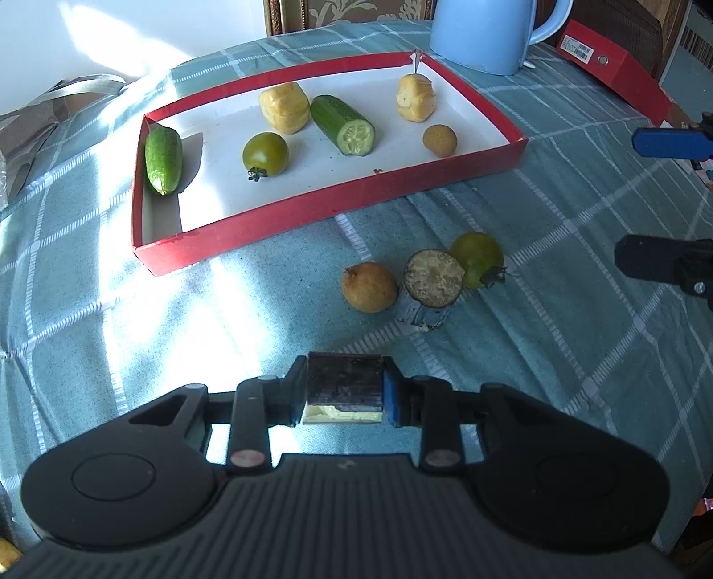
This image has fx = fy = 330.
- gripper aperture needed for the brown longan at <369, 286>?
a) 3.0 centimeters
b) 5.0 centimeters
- a
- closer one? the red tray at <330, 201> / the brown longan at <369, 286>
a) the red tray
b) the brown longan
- b
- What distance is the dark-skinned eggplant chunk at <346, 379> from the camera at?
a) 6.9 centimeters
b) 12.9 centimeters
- b
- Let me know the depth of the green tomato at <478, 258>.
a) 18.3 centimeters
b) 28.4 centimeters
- a
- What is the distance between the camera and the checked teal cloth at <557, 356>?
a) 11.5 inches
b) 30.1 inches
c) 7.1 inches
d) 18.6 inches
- c
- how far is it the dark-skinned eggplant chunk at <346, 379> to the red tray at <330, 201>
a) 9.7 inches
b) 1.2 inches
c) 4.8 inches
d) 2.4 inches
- c
